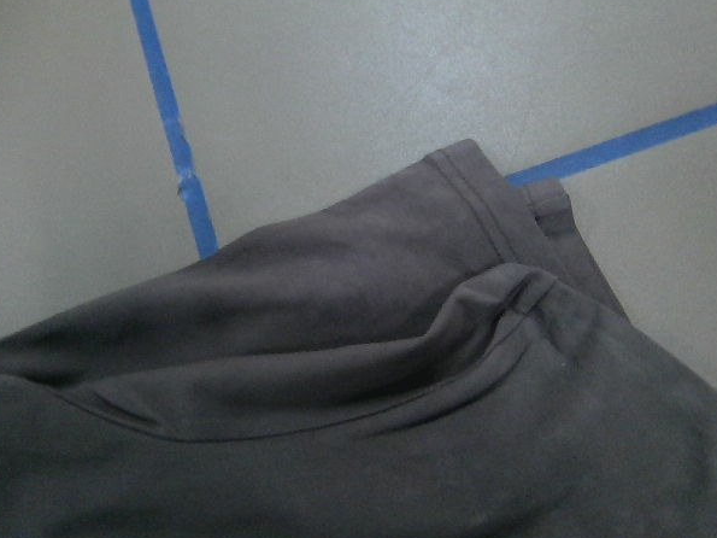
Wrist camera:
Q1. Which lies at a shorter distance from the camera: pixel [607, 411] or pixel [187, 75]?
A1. I'd say pixel [607, 411].

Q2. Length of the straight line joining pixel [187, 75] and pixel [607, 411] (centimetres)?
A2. Around 25.3cm.

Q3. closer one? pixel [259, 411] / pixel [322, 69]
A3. Pixel [259, 411] is closer.

